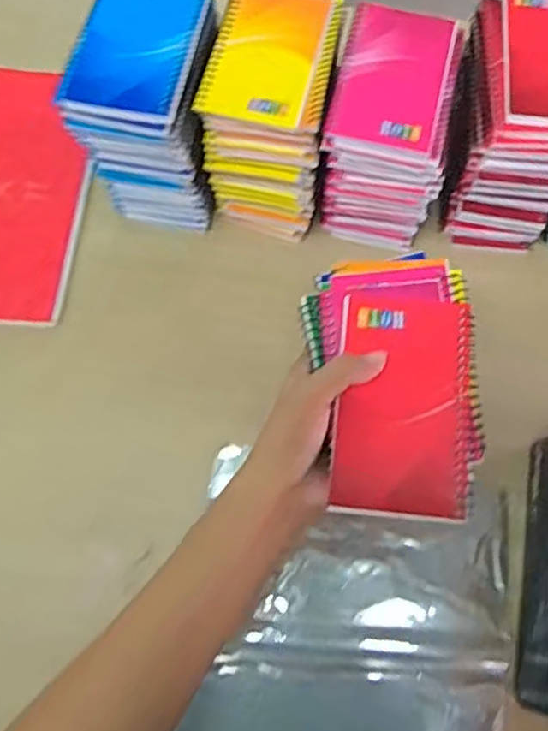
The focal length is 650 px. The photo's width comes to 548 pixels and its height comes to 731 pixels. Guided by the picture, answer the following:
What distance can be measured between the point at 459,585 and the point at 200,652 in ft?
0.890

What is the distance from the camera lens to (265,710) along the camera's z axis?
2.040ft

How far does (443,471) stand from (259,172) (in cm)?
30.7

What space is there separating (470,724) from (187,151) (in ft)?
1.736

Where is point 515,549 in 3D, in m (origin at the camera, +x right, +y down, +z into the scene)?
(0.217, 0.157, 0.599)

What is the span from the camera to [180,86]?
492mm

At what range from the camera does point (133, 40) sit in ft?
1.654

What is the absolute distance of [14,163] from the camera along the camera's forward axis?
2.281 ft

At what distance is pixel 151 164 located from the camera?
577mm

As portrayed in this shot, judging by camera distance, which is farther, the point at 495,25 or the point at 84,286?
the point at 84,286

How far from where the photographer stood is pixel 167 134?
1.646 ft

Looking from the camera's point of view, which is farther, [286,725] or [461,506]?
[286,725]

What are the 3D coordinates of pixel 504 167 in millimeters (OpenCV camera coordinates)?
(200, -172, 523)

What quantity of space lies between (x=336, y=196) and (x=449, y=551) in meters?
0.333

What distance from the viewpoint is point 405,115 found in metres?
0.483

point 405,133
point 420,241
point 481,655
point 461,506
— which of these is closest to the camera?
point 461,506

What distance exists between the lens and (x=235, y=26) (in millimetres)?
505

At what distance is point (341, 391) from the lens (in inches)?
16.58

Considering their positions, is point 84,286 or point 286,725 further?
point 84,286

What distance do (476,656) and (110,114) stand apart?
0.539m

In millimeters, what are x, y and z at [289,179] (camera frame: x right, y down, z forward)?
(15, -169, 562)

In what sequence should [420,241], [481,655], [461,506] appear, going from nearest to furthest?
[461,506], [481,655], [420,241]

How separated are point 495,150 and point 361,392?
9.46 inches
